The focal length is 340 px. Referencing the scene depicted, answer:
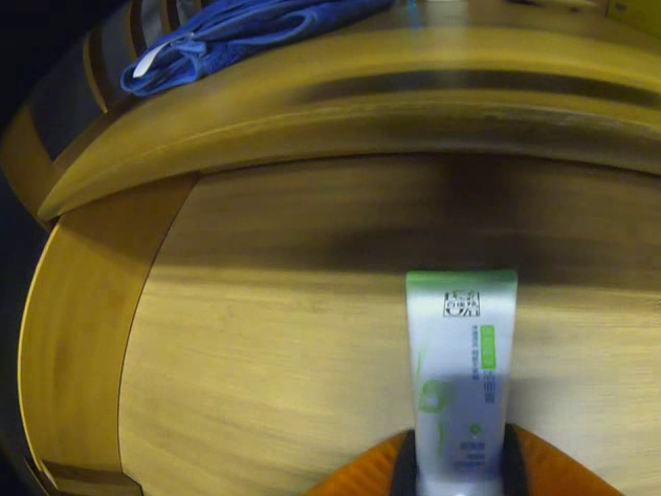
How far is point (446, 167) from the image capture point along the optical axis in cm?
22.2

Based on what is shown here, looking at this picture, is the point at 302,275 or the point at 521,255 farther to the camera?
the point at 302,275

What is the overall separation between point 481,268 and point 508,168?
9.4 cm

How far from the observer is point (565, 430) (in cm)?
10.3

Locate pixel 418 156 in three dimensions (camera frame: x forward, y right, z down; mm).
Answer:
(237, 58, -77)

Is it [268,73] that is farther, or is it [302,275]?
[302,275]

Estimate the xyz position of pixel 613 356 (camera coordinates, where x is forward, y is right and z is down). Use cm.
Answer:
(11.3, 13.0, 5.6)

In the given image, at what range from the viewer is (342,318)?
17.8cm

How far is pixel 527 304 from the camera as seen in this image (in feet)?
0.480

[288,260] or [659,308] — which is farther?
[288,260]

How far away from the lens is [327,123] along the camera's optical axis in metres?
0.079

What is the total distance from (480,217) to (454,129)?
0.134 meters

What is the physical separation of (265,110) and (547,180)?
18.6 cm

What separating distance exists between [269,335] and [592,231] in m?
0.200

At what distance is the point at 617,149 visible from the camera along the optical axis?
5.4cm

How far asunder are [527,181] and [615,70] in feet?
0.440

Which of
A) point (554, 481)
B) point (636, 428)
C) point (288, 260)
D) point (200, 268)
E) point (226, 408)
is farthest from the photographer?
point (200, 268)

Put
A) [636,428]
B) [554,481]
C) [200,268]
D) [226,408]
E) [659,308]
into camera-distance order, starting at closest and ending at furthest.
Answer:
1. [554,481]
2. [636,428]
3. [659,308]
4. [226,408]
5. [200,268]

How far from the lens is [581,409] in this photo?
10.5cm

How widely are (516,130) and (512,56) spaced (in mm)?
48

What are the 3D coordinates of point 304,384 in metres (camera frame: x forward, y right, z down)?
(0.164, -0.017, 0.077)

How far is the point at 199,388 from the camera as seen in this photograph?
0.185m

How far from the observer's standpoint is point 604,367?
112 mm
